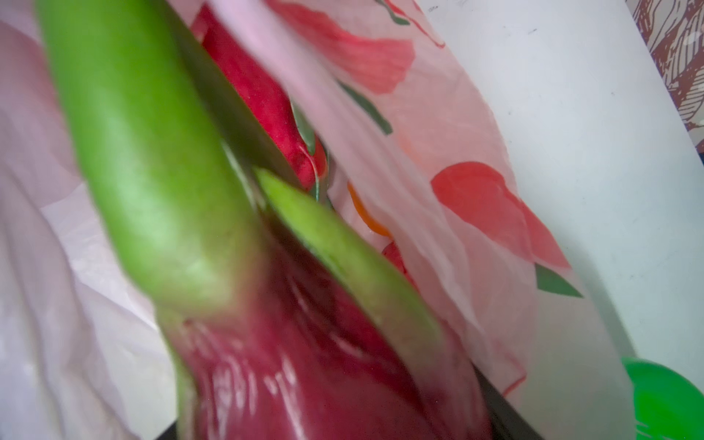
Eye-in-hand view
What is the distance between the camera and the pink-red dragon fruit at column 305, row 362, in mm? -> The range from the camera to the pink-red dragon fruit at column 305, row 362 is 54 millimeters.
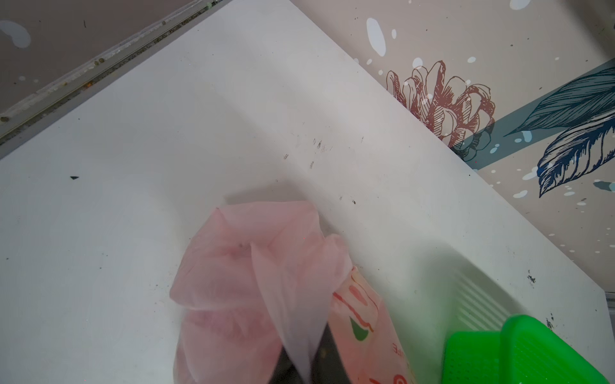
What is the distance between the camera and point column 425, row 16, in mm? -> The range from the camera to point column 425, row 16 is 357 millimeters.
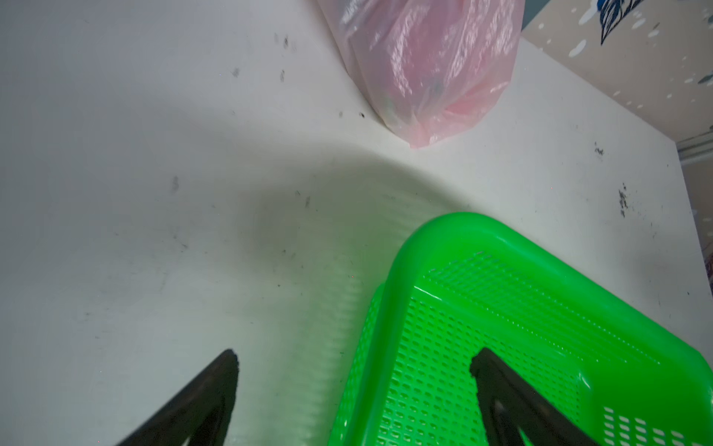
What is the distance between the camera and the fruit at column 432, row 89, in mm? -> The range from the camera to the fruit at column 432, row 89 is 214 millimeters.
